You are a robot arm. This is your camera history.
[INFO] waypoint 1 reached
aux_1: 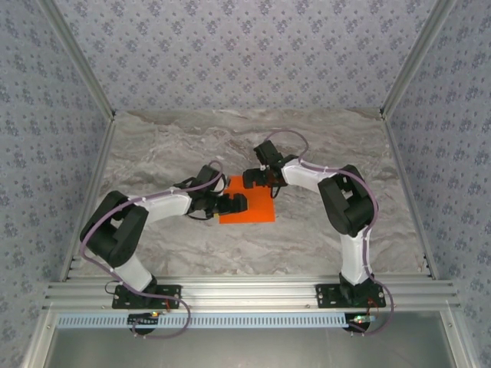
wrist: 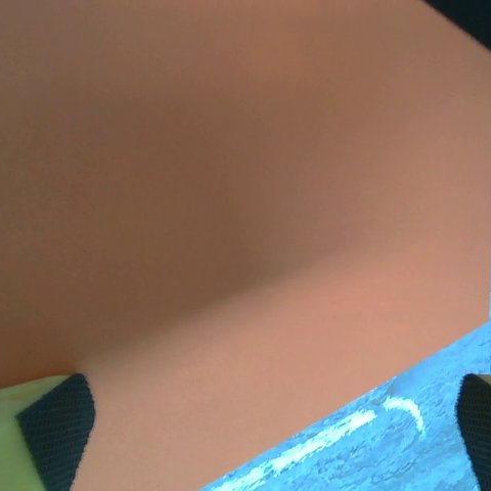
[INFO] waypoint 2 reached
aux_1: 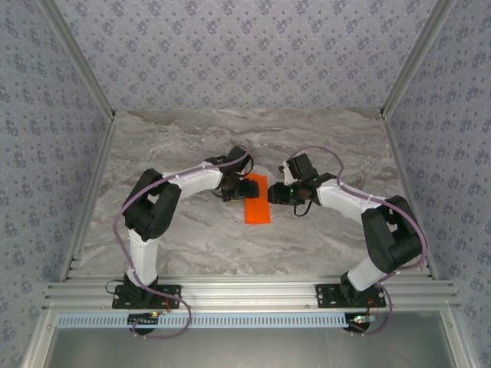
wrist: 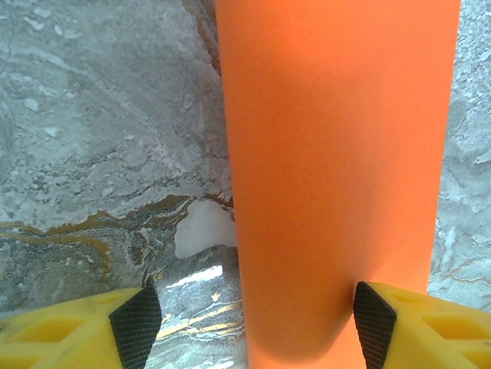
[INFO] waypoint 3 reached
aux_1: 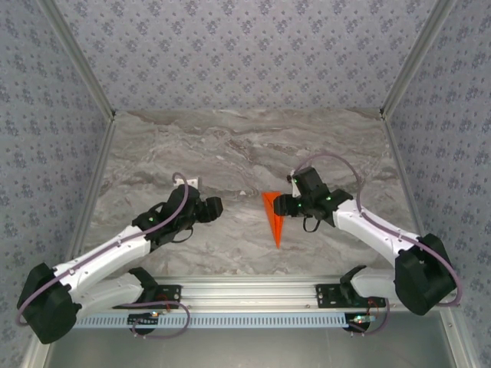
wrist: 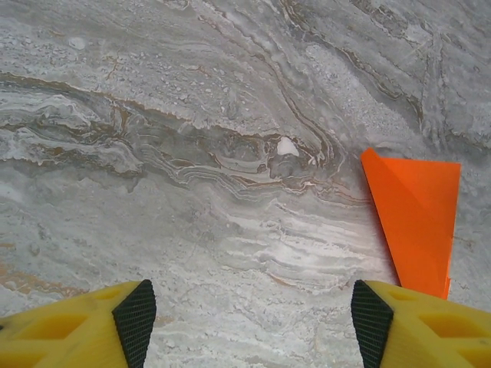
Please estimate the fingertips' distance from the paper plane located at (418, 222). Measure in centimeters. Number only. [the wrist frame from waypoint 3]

22.4

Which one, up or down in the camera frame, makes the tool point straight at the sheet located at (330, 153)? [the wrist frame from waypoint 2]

up

